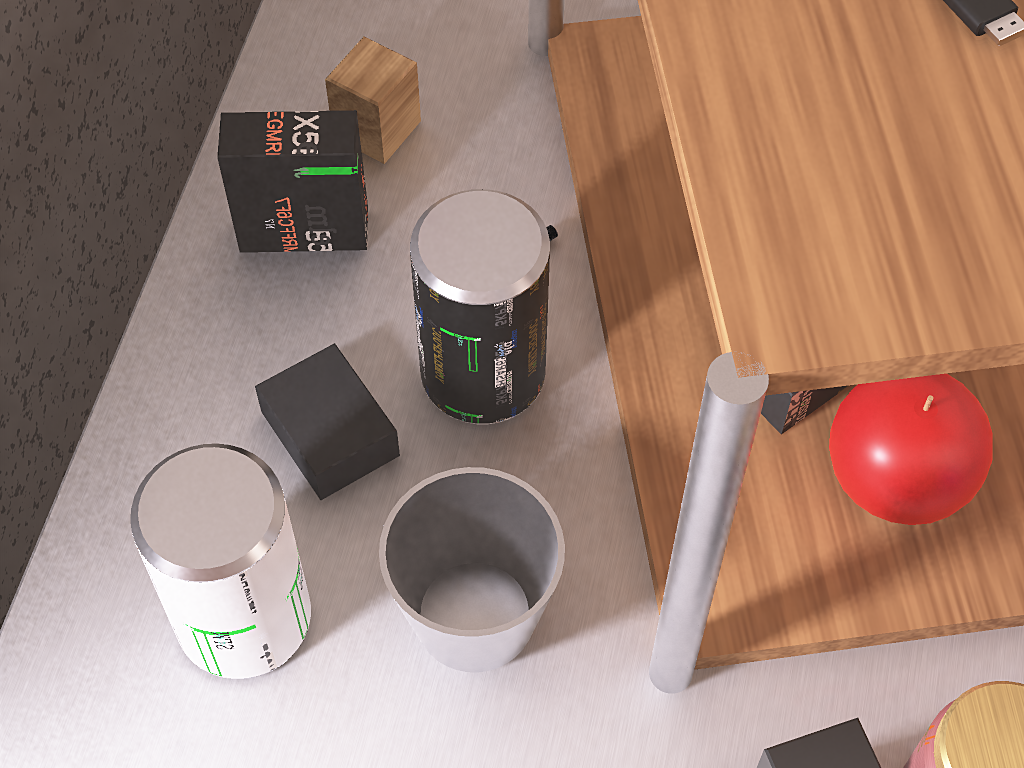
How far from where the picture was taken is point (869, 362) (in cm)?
58.3

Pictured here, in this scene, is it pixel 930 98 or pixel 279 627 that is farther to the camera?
pixel 279 627

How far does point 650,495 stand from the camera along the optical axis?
85.1 cm

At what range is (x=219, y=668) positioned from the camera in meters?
0.802

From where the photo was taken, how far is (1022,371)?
2.913ft

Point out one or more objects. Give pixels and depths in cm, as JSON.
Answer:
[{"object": "box", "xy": [328, 421], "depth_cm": 85.6}]

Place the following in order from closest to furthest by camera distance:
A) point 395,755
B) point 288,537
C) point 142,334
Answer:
point 288,537, point 395,755, point 142,334

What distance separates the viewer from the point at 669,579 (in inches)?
28.27

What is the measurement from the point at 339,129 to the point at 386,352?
0.121m

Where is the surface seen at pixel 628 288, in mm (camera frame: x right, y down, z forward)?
(63, -51, 914)

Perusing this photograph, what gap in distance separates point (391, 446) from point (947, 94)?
0.346m

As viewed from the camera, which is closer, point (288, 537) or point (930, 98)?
point (930, 98)

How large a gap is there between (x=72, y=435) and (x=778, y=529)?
53.9 cm

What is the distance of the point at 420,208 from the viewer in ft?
3.145

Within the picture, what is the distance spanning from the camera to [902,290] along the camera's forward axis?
598mm

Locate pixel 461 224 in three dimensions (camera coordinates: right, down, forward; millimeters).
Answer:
(-24, -75, 803)

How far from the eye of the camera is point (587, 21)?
1010mm

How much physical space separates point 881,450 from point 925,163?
0.663ft
